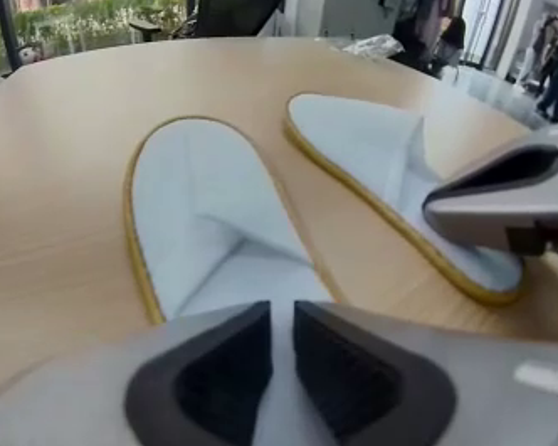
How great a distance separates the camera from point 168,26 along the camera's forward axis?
67.37 inches

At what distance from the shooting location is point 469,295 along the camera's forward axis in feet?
0.430

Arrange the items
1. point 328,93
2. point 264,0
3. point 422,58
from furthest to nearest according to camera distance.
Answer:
point 422,58 → point 264,0 → point 328,93

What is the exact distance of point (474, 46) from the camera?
10.638ft

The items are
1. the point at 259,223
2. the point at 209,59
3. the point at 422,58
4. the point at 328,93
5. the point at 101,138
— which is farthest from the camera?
the point at 422,58

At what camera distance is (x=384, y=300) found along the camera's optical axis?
13.4 cm

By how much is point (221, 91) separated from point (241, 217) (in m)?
0.237

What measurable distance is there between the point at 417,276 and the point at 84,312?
0.177 meters

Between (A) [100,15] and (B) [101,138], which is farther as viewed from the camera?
(A) [100,15]

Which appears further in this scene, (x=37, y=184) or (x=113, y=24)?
(x=113, y=24)

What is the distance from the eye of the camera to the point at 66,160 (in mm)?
171

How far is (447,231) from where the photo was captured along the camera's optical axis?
140mm

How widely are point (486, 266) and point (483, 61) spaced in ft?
20.063

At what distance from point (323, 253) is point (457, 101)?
472 mm

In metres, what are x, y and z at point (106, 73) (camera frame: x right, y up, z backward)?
(-0.298, 0.246, -0.328)

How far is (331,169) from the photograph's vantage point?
196 mm

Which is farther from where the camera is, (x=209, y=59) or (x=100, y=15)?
(x=100, y=15)

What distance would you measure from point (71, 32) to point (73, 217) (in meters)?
2.551

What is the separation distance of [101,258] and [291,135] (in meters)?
0.186

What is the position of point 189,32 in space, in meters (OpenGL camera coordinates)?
(-0.469, 0.969, -1.024)

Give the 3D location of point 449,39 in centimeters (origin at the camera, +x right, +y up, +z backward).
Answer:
(226.0, 225.5, -236.1)

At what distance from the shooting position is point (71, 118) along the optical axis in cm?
21.9

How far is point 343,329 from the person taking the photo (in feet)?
0.285
